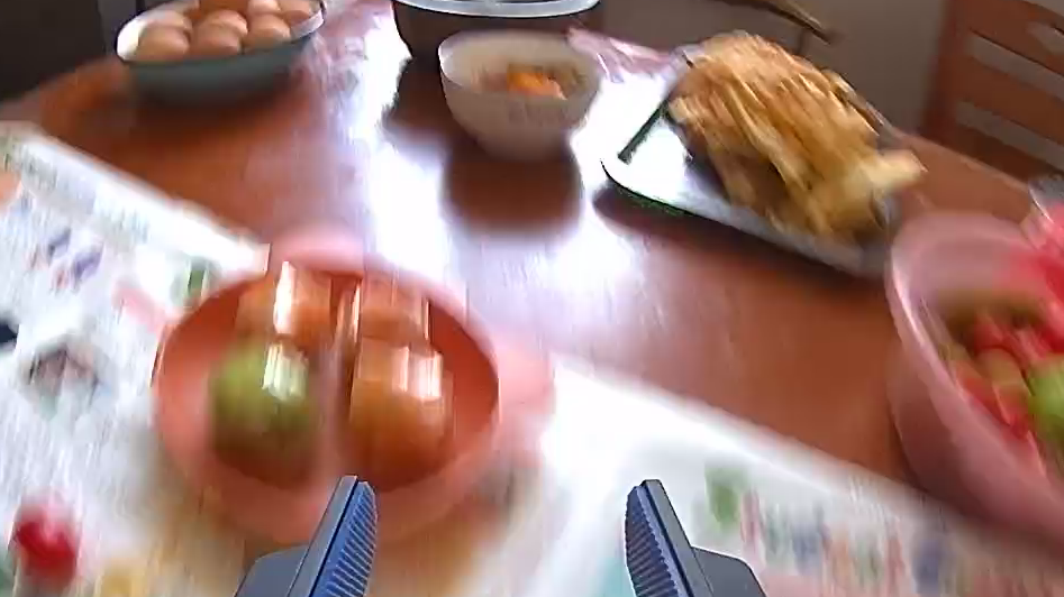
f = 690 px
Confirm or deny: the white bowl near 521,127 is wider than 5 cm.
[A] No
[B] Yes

B

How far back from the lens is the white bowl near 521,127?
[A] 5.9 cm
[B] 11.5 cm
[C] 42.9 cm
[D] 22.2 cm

C

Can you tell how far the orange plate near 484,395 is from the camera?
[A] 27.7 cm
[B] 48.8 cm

A

